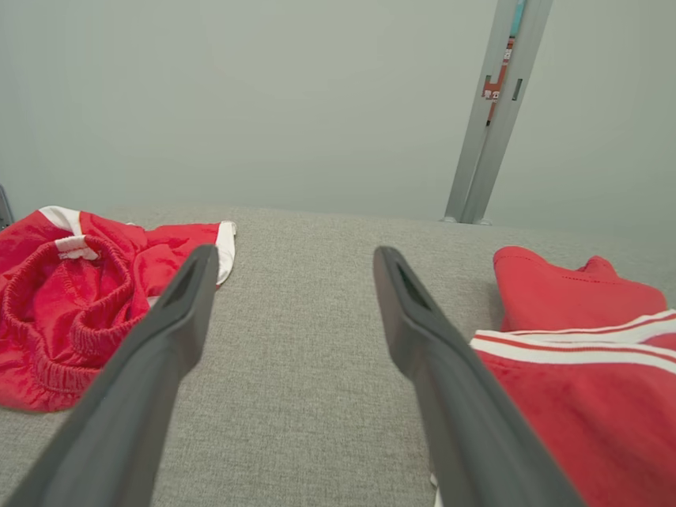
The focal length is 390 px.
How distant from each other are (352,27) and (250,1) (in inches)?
6.62

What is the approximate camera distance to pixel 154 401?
6.6 cm

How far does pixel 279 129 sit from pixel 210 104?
0.132m

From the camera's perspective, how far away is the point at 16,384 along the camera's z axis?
19.8 cm

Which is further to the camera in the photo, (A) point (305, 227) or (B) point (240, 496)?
(A) point (305, 227)

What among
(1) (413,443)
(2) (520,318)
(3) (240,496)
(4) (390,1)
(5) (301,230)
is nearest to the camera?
(3) (240,496)

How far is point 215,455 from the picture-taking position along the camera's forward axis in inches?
7.72

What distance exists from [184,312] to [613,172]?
0.865 m

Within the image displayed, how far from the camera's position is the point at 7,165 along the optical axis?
0.699 meters

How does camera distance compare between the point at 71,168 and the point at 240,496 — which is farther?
the point at 71,168

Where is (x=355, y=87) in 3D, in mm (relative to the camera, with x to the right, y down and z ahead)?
(30, -283, 658)

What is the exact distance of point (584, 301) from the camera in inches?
11.36

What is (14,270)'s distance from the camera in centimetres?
27.2

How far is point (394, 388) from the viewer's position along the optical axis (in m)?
0.246

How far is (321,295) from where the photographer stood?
1.020ft

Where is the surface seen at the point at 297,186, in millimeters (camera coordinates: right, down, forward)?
(-78, -131, 744)

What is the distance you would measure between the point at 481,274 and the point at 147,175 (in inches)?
25.37

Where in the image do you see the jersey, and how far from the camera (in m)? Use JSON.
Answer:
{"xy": [627, 377], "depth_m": 0.168}
